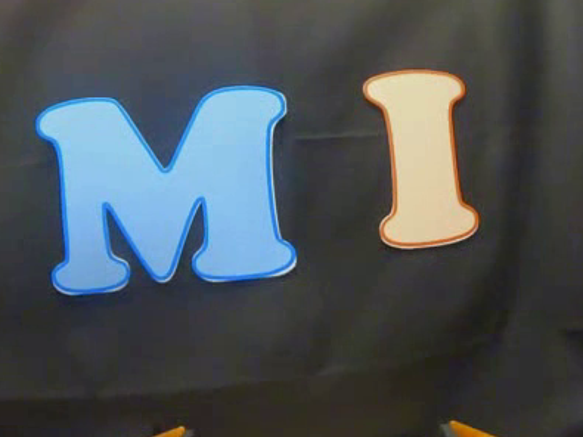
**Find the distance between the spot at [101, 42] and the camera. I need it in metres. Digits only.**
0.581

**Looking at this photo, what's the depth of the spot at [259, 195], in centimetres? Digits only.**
62.8

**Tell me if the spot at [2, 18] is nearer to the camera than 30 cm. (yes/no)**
no

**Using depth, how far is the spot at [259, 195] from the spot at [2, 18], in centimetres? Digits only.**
50.2

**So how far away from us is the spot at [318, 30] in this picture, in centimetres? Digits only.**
63.2

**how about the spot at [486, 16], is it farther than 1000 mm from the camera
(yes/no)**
no

